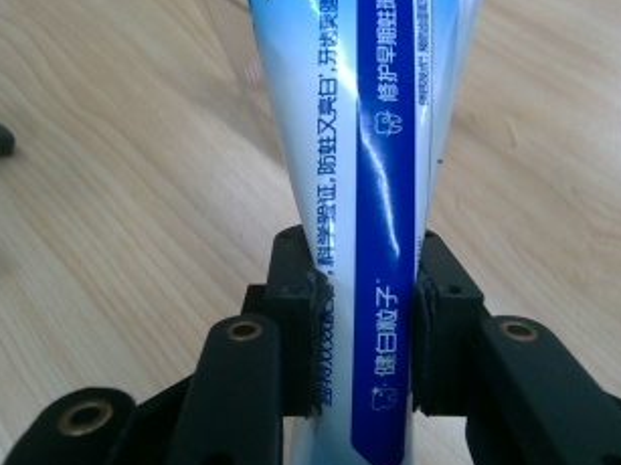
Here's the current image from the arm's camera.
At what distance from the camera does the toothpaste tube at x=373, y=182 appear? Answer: 7.9 centimeters.
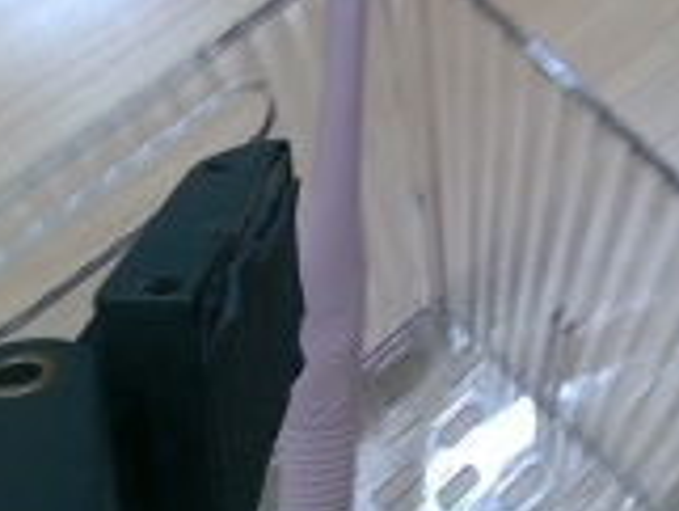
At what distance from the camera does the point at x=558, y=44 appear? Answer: 26.1 centimeters.
